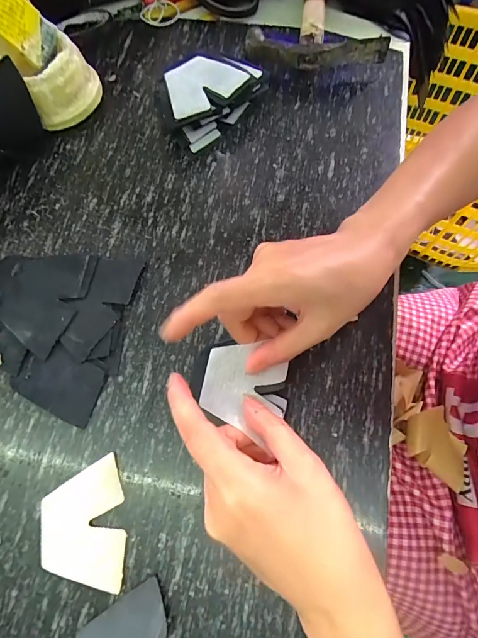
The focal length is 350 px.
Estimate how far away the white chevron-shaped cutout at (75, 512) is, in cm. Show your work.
Edges: (112, 452), (115, 595)
Actual size ≈ 9.9 cm
Size in pixels = √((115 - 112)² + (595 - 452)²) = 143 px
Depth = focal length · actual size / size in pixels = 350 · 9.9 / 143 = 24.2 cm
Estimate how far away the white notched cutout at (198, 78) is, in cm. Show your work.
Edges: (173, 116), (249, 74)
Actual size ≈ 8.2 cm
Size in pixels = √((249 - 173)² + (116 - 74)²) = 87 px
Depth = focal length · actual size / size in pixels = 350 · 8.2 / 87 = 33.0 cm
